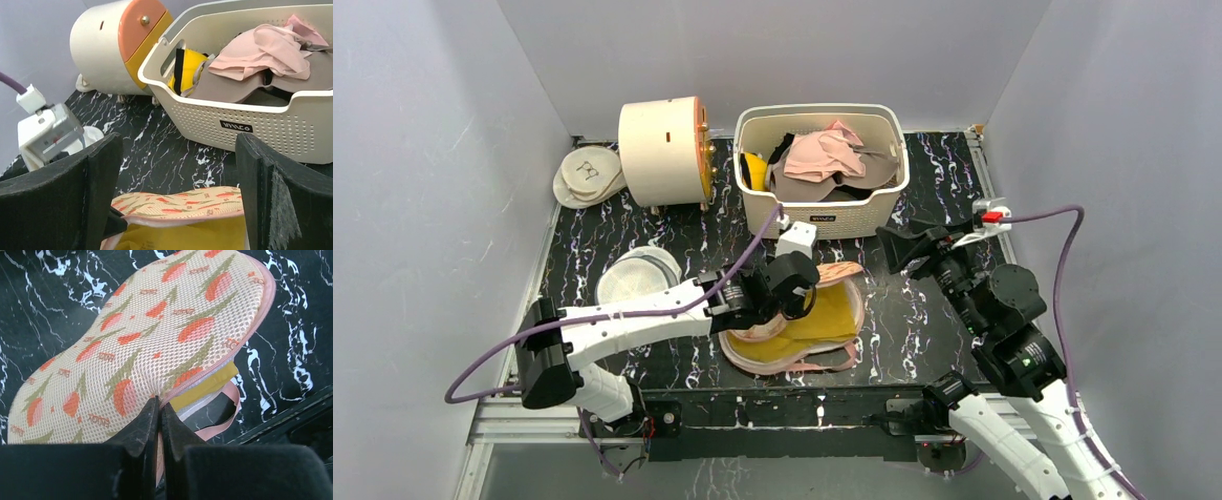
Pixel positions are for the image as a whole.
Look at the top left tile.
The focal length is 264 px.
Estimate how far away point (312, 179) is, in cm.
7.9
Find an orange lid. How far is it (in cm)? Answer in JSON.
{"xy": [138, 27], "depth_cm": 59.1}
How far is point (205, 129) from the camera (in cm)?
49.8
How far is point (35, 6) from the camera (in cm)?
80.3
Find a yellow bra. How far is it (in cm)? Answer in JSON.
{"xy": [189, 232], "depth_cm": 41.6}
